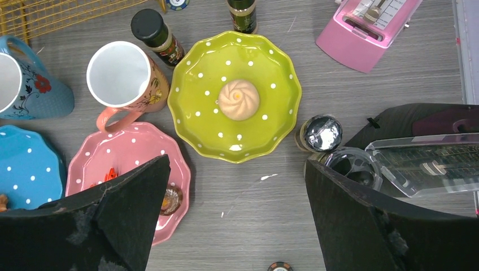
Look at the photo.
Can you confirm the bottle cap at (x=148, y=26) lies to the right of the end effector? no
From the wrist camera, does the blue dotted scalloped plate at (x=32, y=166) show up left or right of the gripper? left
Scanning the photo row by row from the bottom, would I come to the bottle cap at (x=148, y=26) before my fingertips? no
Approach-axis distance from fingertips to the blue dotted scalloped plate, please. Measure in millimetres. approx. 129 mm
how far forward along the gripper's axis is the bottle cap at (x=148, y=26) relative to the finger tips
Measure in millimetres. approx. 205 mm
